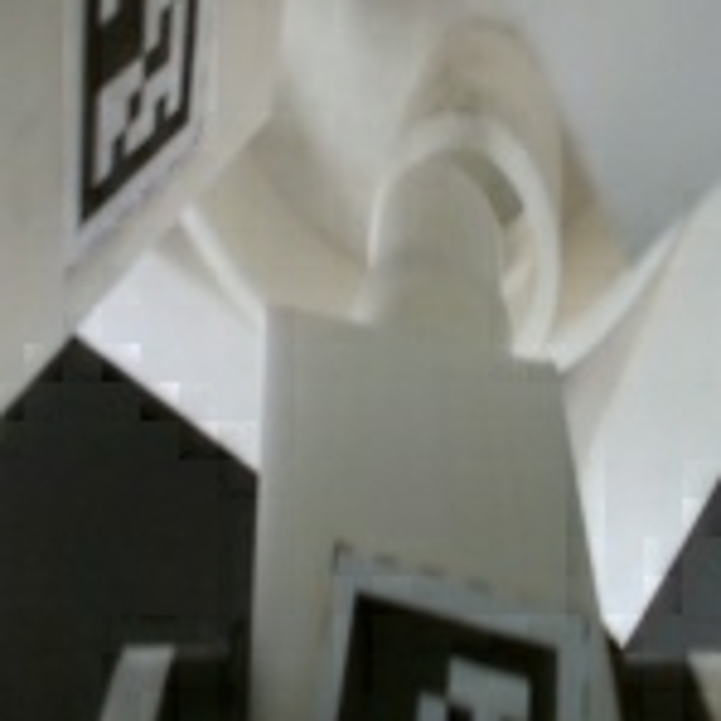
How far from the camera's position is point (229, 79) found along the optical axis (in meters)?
0.112

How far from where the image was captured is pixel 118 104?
0.091m

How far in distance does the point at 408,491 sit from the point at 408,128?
0.194ft

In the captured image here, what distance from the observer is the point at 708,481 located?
0.132m

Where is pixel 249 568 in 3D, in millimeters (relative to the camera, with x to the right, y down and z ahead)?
(-31, 32, 213)

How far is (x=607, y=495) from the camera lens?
0.139 meters

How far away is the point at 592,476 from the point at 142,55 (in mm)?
88

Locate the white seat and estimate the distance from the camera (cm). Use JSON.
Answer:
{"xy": [316, 176], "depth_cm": 15.2}

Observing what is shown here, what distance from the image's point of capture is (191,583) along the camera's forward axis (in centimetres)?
22.0

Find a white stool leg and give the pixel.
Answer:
(437, 491)

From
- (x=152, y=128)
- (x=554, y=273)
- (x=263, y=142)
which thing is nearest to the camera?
(x=152, y=128)

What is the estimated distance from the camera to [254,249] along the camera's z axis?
14.3 cm

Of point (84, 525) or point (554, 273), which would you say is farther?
point (84, 525)

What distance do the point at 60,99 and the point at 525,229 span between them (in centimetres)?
8.8

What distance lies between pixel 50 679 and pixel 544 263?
0.636ft

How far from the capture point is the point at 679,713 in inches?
2.92

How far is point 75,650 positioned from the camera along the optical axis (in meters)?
0.244

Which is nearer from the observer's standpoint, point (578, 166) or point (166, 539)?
point (578, 166)

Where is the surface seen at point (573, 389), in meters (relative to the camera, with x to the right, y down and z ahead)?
(0.041, 0.003, 0.148)
